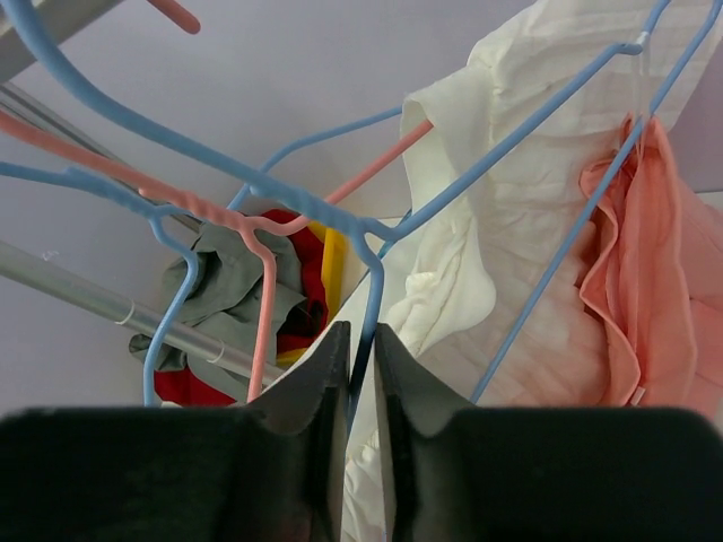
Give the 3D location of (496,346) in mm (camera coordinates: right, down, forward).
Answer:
(68, 37, 231)

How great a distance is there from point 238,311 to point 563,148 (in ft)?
1.66

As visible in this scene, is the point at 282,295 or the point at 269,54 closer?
the point at 269,54

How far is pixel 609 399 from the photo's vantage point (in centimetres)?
27.2

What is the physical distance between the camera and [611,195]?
24.3 centimetres

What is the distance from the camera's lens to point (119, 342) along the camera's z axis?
0.81 metres

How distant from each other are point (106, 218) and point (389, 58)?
0.61 metres

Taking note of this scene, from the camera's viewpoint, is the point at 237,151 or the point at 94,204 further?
the point at 94,204

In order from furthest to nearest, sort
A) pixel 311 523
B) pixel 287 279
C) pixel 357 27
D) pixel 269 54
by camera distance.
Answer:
pixel 287 279 → pixel 269 54 → pixel 357 27 → pixel 311 523

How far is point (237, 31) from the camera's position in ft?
1.49

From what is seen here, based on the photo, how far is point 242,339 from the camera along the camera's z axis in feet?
1.99

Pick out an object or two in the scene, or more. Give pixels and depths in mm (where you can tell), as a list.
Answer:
- blue hanger (358,238)
- skirt (531,159): 221 mm
- pink hanger (227,213)

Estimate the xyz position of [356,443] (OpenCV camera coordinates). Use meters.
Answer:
(-0.004, 0.072, 0.191)

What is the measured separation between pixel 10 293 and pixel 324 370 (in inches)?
30.61

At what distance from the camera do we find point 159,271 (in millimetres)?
872

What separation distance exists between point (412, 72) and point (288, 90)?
155 millimetres

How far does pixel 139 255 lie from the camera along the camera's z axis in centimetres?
83.7

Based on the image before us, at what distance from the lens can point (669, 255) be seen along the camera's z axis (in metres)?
0.23
